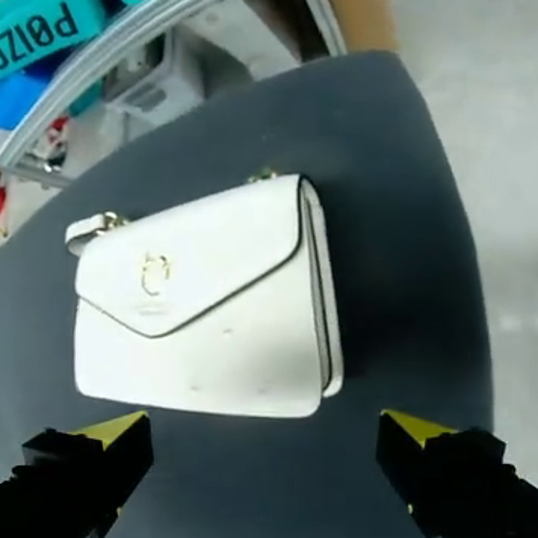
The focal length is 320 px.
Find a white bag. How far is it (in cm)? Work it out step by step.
Pixel: (204, 307)
Endpoints: (208, 195), (208, 413)
Apparent size = 413 - 195 = 218 px
Actual size ≈ 12.8 cm
Distance from the camera = focal length · actual size / apparent size = 320 · 12.8 / 218 = 18.8 cm
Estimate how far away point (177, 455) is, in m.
0.256
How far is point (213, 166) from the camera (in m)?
0.257
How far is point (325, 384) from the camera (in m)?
0.152
